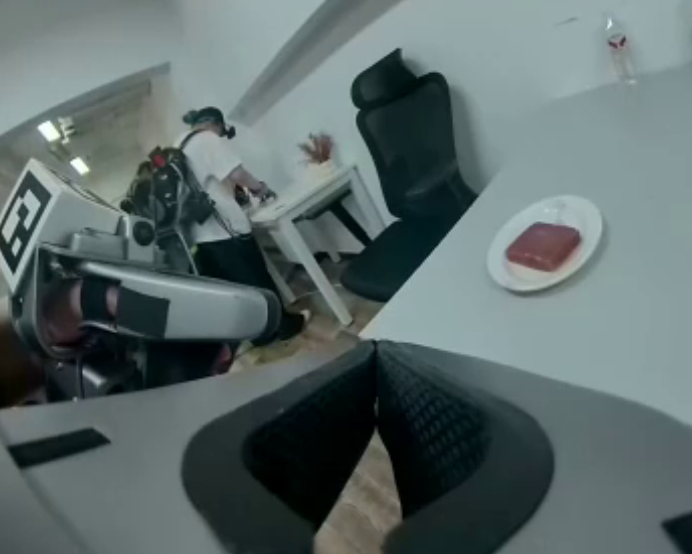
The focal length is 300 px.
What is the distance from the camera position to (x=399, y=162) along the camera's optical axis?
1.23 m

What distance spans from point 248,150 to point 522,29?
7.536ft

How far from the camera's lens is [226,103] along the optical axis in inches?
75.57

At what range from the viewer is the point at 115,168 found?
4069mm

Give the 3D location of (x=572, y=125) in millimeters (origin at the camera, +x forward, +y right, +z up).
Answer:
(509, 508, 314)

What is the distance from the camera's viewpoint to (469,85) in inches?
35.62

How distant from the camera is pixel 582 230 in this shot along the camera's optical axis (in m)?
0.28

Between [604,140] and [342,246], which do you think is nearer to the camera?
[604,140]

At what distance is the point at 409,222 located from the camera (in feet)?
4.42

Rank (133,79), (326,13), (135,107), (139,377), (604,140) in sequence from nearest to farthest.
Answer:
(139,377) < (604,140) < (326,13) < (133,79) < (135,107)

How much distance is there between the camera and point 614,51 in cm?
48.0

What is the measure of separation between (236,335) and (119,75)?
260.3cm

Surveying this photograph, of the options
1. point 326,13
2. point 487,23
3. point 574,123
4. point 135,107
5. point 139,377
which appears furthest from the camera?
point 135,107

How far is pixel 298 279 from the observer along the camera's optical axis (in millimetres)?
2637

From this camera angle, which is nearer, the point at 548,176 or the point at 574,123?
the point at 548,176

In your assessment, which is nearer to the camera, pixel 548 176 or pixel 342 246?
pixel 548 176

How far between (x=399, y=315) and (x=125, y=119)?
569.1 centimetres

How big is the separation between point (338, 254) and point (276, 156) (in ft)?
3.11

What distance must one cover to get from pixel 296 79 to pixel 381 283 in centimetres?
126.1

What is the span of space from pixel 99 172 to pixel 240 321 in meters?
5.59

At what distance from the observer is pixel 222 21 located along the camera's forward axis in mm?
1369

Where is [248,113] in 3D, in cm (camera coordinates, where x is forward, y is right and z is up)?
(205.3, -77.7, 119.9)

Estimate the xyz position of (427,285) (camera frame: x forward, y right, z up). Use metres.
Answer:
(0.383, 0.103, -0.012)
